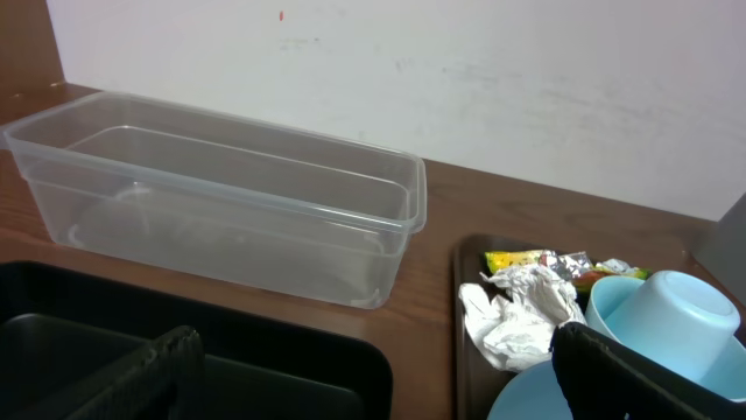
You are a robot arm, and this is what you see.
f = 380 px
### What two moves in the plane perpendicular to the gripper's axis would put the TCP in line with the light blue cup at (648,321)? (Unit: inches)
7.9 in to the right, then 4.8 in down.

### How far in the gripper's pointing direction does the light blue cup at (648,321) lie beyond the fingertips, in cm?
14.1 cm.

